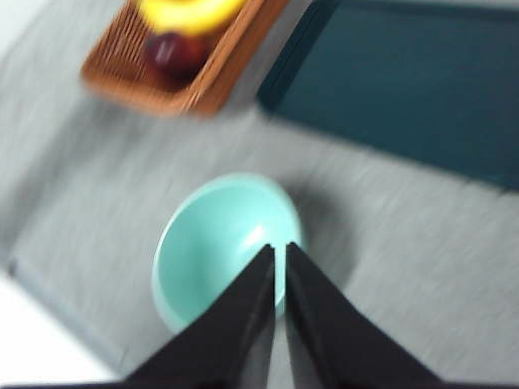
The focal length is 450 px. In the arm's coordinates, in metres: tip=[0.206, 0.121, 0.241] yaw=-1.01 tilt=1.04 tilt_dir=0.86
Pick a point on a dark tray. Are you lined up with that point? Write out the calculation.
Dark tray: pixel (431, 85)
Where the gripper would land if lowered vertically: (433, 373)
Gap right in the image ≈ 0.041 m
Gap up in the image ≈ 0.215 m
Image right, in the arm's axes = (cos(yaw), sin(yaw)) = (cos(-1.01), sin(-1.01)) = (0.532, -0.847)
Image up, in the arm's axes = (-sin(yaw), cos(yaw)) = (0.847, 0.532)
Move = gap right × image right + gap up × image up = 0.041 × (0.532, -0.847) + 0.215 × (0.847, 0.532) = (0.204, 0.080) m
New position = tip + move = (0.206, 0.121) + (0.204, 0.080) = (0.410, 0.201) m
Distance to move = √(0.204² + 0.080²) = 0.219 m
Lined up (within 0.02 m)? 0.219 ≥ 0.02, so no
